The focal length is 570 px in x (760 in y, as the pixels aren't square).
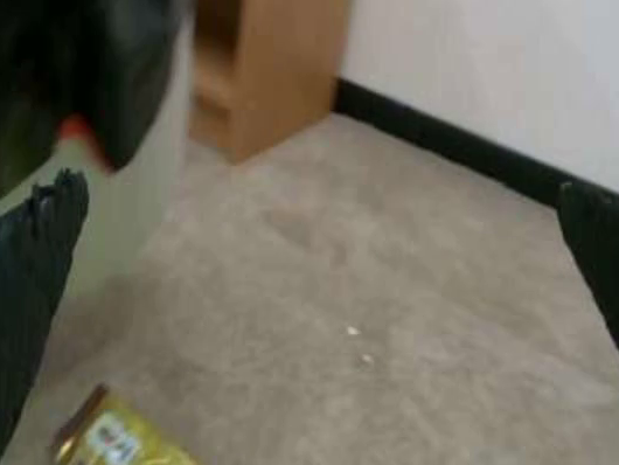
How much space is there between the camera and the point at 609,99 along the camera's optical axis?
846 mm

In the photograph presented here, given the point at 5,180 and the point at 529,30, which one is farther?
the point at 529,30

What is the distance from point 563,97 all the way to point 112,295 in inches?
27.35

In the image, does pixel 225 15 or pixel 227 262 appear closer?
pixel 227 262

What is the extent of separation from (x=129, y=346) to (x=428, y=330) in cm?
29.7

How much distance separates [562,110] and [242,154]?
48.8 cm

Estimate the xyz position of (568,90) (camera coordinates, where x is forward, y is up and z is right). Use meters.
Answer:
(0.868, 0.161, 0.386)

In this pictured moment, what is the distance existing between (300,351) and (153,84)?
319 millimetres

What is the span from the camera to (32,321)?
94 millimetres

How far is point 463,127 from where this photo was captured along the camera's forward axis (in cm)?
94.9

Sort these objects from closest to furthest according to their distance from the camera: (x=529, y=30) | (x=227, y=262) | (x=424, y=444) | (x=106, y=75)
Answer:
(x=106, y=75), (x=424, y=444), (x=227, y=262), (x=529, y=30)

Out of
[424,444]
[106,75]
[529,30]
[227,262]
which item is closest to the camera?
[106,75]

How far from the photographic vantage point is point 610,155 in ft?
2.83

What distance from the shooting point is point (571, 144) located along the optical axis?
2.890 ft

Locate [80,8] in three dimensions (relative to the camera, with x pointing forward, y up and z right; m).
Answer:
(0.196, 0.060, -0.083)

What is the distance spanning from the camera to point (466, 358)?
572 mm

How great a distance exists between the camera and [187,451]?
1.346 ft

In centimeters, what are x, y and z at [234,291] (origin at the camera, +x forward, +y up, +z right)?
(56.5, -4.3, -7.6)

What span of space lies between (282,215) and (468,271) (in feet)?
0.76

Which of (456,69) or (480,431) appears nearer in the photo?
(480,431)

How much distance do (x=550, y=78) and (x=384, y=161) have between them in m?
0.27

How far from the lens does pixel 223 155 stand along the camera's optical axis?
788 mm

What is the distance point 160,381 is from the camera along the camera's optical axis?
17.91 inches
